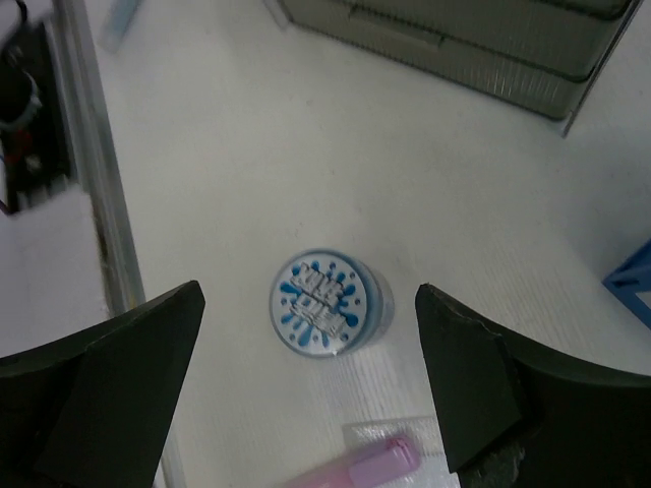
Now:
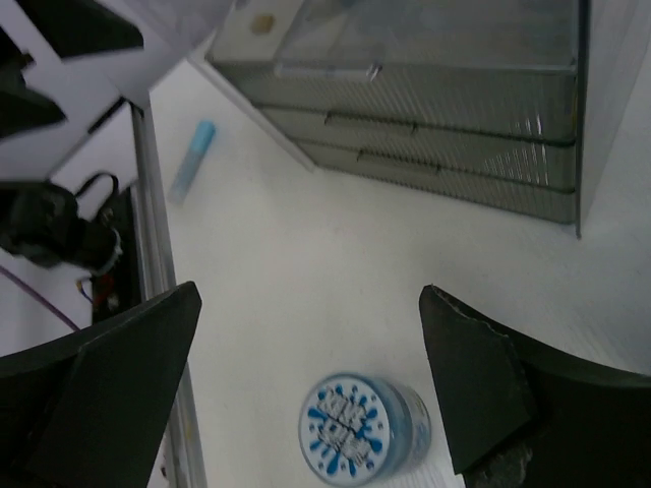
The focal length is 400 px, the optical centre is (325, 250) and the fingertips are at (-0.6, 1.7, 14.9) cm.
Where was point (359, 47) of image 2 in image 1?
out of view
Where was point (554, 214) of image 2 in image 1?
[549, 107]
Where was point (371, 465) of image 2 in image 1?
[345, 337]
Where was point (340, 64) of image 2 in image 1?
out of view
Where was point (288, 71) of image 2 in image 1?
out of view
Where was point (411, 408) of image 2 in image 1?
[382, 289]
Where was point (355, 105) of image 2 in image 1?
out of view
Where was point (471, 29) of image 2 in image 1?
out of view
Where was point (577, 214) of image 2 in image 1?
[576, 108]
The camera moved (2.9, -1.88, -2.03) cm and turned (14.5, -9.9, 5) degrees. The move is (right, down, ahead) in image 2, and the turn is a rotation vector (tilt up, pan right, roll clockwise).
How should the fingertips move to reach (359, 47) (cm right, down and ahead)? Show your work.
Match in image 1: out of view, so can't triangulate
Depth ≈ 21.0 cm
Right of the camera = (x - centre x) · depth / focal length = (359 - 325) · 21.0 / 400 = 1.8 cm
Down from the camera = (y - centre y) · depth / focal length = (47 - 250) · 21.0 / 400 = -10.7 cm
Offset = (right, down, depth) - fingertips = (1.8, -10.7, 21.0) - (-0.6, 1.7, 14.9) = (2.4, -12.4, 6.1) cm
If I closed now, would that point be between the fingertips? no
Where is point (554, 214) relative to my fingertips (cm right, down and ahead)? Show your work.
Match in image 1: (549, 107)
Lens distortion: small
With the camera's turn undone = (549, 107) rotated by (-14.5, 9.9, -5) degrees = (621, 182)
Shift in x = 621 - 554 = 67 px
Pixels from centre = 621 - 325 = 296 px
Depth = (focal length · move right - pixels from centre · move ahead) / shift = (400 · 2.9 - 296 · (-2.03)) / 67 = (1160 - (-600.88)) / 67 = 1760.88 / 67 = 26.3 cm
Right of the camera = (x - centre x) · depth / focal length = (554 - 325) · 26.3 / 400 = 15.1 cm
Down from the camera = (y - centre y) · depth / focal length = (214 - 250) · 26.3 / 400 = -2.4 cm
Offset = (right, down, depth) - fingertips = (15.1, -2.4, 26.3) - (-0.6, 1.7, 14.9) = (15.7, -4.1, 11.4) cm
If I closed now, would that point be between the fingertips? no
